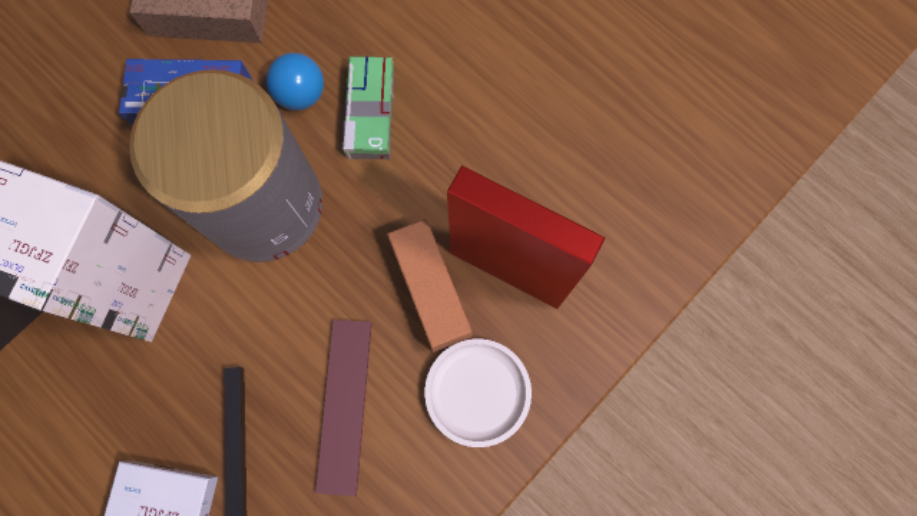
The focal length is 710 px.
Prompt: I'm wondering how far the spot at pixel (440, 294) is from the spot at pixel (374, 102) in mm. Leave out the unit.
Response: 131

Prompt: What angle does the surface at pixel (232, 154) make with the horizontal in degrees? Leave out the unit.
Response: 0

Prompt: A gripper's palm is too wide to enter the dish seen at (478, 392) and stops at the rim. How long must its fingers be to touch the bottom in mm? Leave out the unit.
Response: 8

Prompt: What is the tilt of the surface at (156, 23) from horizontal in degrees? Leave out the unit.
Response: 90

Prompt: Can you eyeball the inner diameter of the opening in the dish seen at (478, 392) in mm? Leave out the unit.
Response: 55

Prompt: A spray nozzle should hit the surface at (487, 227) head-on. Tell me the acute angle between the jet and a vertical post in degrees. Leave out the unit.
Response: 90

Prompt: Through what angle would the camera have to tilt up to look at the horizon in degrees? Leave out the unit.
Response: 76

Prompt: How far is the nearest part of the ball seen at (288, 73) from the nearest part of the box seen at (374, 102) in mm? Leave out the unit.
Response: 15

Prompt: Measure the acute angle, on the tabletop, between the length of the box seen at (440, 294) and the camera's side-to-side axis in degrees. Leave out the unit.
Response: 68

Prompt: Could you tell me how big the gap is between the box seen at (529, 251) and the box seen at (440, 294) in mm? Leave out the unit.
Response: 7

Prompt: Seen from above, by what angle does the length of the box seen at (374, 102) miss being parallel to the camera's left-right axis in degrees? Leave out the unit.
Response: 89

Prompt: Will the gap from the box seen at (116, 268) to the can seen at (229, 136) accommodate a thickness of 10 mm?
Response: yes

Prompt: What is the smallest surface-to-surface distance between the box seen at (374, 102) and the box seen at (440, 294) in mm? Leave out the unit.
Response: 52

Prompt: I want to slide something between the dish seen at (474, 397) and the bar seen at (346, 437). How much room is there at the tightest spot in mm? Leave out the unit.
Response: 36

